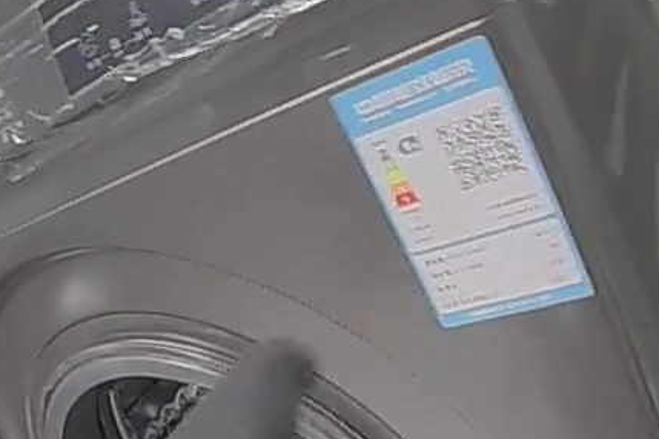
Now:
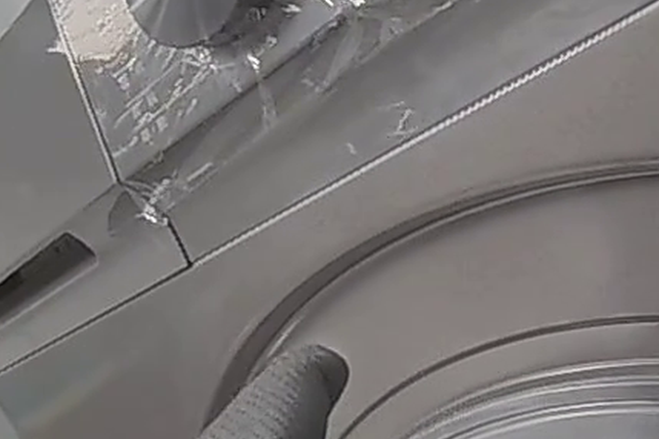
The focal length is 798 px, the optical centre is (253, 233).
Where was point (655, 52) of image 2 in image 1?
[126, 199]
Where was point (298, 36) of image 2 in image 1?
out of view
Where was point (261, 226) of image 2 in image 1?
out of view
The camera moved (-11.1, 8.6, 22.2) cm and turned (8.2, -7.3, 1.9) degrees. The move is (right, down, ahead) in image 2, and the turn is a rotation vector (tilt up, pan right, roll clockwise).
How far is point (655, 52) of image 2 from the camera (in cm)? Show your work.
Same point in image 1: (126, 199)
Lens distortion: too large to triangulate
Depth ≈ 18.2 cm
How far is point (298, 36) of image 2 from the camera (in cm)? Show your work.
Same point in image 1: out of view, so can't triangulate
Depth ≈ 22.8 cm
